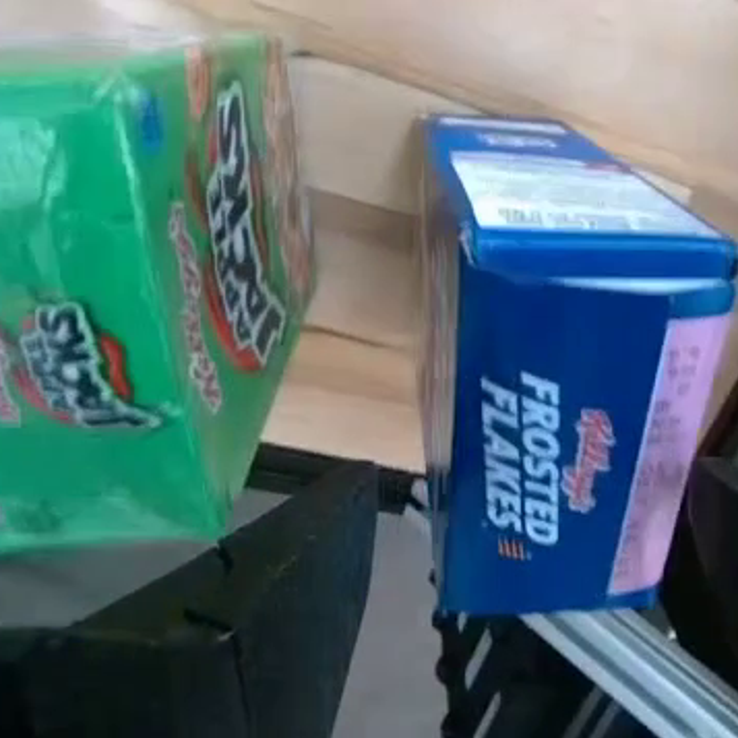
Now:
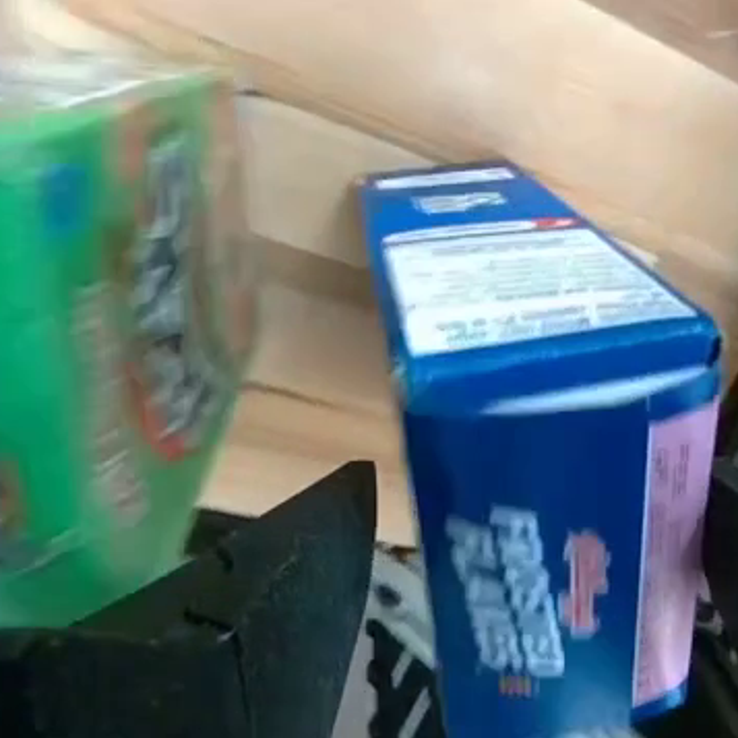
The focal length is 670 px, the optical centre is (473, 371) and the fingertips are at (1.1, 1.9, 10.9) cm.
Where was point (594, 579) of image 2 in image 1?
[597, 457]
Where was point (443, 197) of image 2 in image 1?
[502, 135]
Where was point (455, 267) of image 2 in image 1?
[516, 178]
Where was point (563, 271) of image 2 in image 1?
[609, 195]
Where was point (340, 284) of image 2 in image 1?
[391, 232]
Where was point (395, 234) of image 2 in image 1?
[461, 151]
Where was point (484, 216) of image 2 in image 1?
[540, 152]
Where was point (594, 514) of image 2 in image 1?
[607, 394]
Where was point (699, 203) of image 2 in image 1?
[734, 139]
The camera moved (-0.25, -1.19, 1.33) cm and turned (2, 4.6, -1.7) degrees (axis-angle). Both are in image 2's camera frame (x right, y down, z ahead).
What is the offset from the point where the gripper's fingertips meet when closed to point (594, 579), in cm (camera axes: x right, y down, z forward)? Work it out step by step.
In image 1: (597, 457)
Lens distortion: small
With the camera's turn undone = (597, 457) rotated by (-2, -4.6, 1.7) degrees = (540, 483)
Disparity in y = 483 − 579 = -96 px
Pixels from centre = 483 − 371 = 112 px
Depth = (focal length × move down − pixels from centre × move ahead) ÷ disparity = (670 × (-1.19) − 112 × 1.33) ÷ (-96) = (-797.3 − 148.96) ÷ (-96) = -946.26 ÷ (-96) = 9.9 cm
Right of the camera = (x − centre x) × depth ÷ focal length = (594 − 473) × 9.9 ÷ 670 = 1.8 cm
Down from the camera = (y − centre y) × depth ÷ focal length = (579 − 371) × 9.9 ÷ 670 = 3.1 cm
From the fingertips = (right, down, depth) − fingertips = (1.8, 3.1, 9.9) − (1.1, 1.9, 10.9) = (0.7, 1.2, -1.0) cm
Would the fingertips close on that exact spot? yes
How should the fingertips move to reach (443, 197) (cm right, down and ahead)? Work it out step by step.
In image 1: (502, 135)
Lens distortion: small
With the camera's turn undone = (502, 135) rotated by (-2, -4.6, 1.7) degrees = (455, 161)
Disparity in y = 161 − 197 = -36 px
Pixels from centre = 161 − 371 = -210 px
Depth = (focal length × move down − pixels from centre × move ahead) ÷ disparity = (670 × (-1.19) − (-210) × 1.33) ÷ (-36) = (-797.3 − (-279.3)) ÷ (-36) = -518 ÷ (-36) = 14.4 cm
Right of the camera = (x − centre x) × depth ÷ focal length = (443 − 473) × 14.4 ÷ 670 = -0.6 cm
Down from the camera = (y − centre y) × depth ÷ focal length = (197 − 371) × 14.4 ÷ 670 = -3.7 cm
From the fingertips = (right, down, depth) − fingertips = (-0.6, -3.7, 14.4) − (1.1, 1.9, 10.9) = (-1.7, -5.6, 3.5) cm
Would the fingertips close on that exact spot? no
